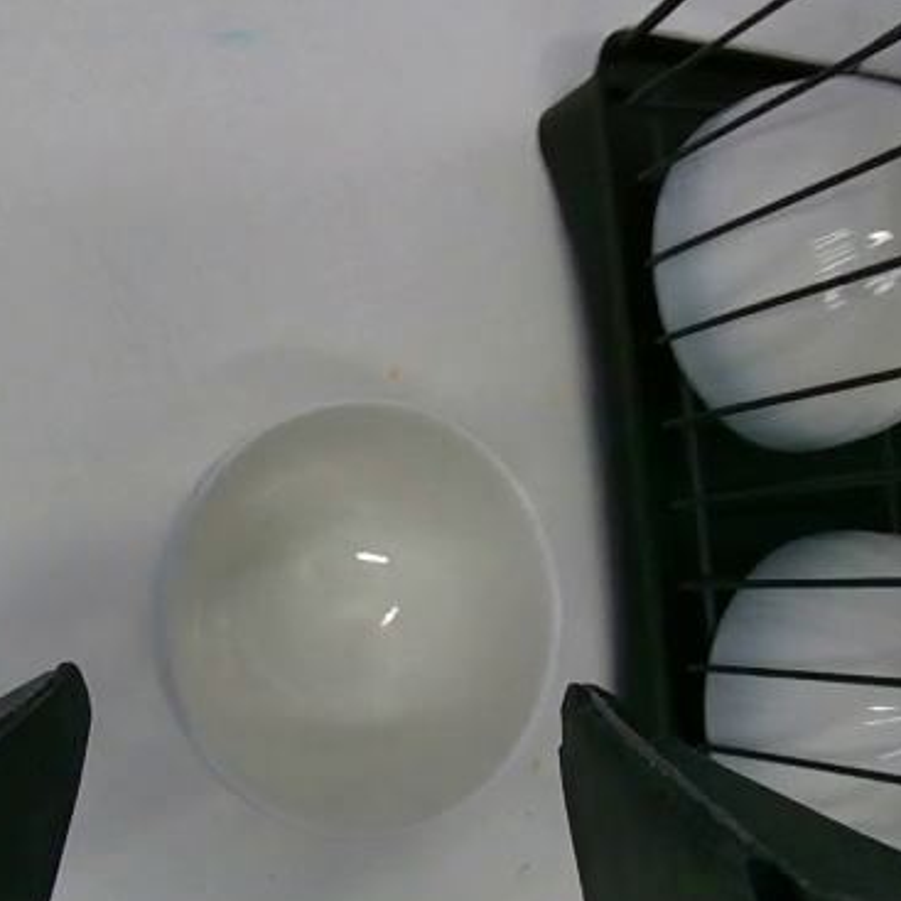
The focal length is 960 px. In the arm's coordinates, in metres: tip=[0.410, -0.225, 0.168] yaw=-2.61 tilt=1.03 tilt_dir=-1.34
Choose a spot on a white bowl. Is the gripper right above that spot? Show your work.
White bowl: pixel (359, 605)
Where the gripper would land: (115, 676)
Gap right in the picture ≈ 0.071 m
Gap up in the picture ≈ 0.023 m
Picture right, in the arm's axes = (cos(yaw), sin(yaw)) = (cos(-2.61), sin(-2.61)) = (-0.862, -0.507)
Picture up, in the arm's axes = (-sin(yaw), cos(yaw)) = (0.507, -0.862)
Move = gap right × picture right + gap up × picture up = 0.071 × (-0.862, -0.507) + 0.023 × (0.507, -0.862) = (-0.050, -0.056) m
New position = tip + move = (0.410, -0.225) + (-0.050, -0.056) = (0.360, -0.281) m
Distance to move = √((-0.050)² + (-0.056)²) = 0.075 m
Lined up (within 0.02 m)? 0.075 ≥ 0.02, so no
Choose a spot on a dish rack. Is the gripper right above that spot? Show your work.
Dish rack: pixel (683, 467)
Where the gripper would land: (115, 676)
Gap right in the picture ≈ 0.183 m
Gap up in the picture ≈ 0.073 m
Picture right, in the arm's axes = (cos(yaw), sin(yaw)) = (cos(-2.61), sin(-2.61)) = (-0.862, -0.507)
Picture up, in the arm's axes = (-sin(yaw), cos(yaw)) = (0.507, -0.862)
Move = gap right × picture right + gap up × picture up = 0.183 × (-0.862, -0.507) + 0.073 × (0.507, -0.862) = (-0.121, -0.156) m
New position = tip + move = (0.410, -0.225) + (-0.121, -0.156) = (0.289, -0.381) m
Distance to move = √((-0.121)² + (-0.156)²) = 0.197 m
Lined up (within 0.02 m)? 0.197 ≥ 0.02, so no
